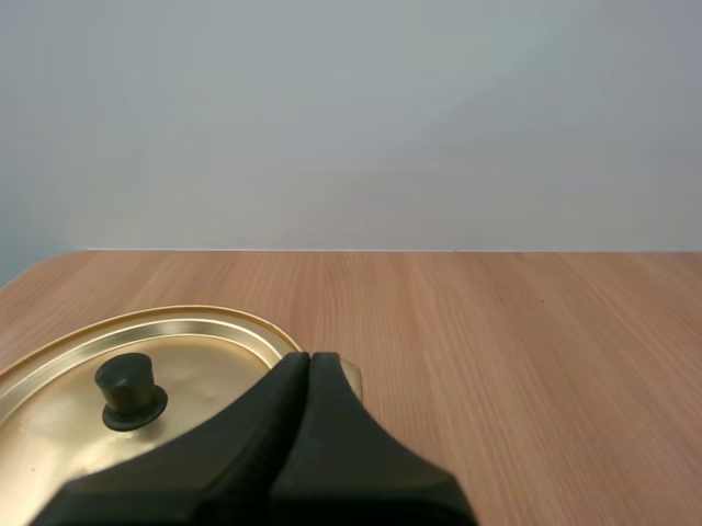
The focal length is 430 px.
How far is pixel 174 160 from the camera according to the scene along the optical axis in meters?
0.452

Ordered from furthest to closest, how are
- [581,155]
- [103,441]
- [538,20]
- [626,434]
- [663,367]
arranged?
[581,155] → [538,20] → [663,367] → [626,434] → [103,441]

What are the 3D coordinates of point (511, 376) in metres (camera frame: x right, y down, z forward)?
(0.117, 0.088, 0.326)

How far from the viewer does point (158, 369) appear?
229 millimetres

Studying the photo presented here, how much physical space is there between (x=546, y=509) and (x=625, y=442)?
81 mm

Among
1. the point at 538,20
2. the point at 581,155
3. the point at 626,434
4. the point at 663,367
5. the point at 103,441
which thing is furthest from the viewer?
the point at 581,155

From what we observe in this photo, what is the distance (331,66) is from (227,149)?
13.7cm

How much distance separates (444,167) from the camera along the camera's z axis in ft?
1.505

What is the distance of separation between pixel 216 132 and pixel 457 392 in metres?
0.341

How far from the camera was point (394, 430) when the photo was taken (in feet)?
0.921

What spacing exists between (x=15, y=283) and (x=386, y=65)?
0.440 meters

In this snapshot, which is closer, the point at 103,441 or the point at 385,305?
the point at 103,441

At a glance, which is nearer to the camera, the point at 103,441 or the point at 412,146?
the point at 103,441

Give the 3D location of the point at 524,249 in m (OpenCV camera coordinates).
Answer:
(0.198, -0.015, 0.509)

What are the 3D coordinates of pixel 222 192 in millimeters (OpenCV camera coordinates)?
(-151, -77, 471)

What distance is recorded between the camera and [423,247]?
507mm

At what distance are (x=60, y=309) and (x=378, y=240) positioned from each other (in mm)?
329

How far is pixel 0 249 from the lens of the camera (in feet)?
1.664

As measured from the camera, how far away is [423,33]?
393 mm

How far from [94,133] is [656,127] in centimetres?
58.2

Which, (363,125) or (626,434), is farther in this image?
(363,125)

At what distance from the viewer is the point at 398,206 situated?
482mm

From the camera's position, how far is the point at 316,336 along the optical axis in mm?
366
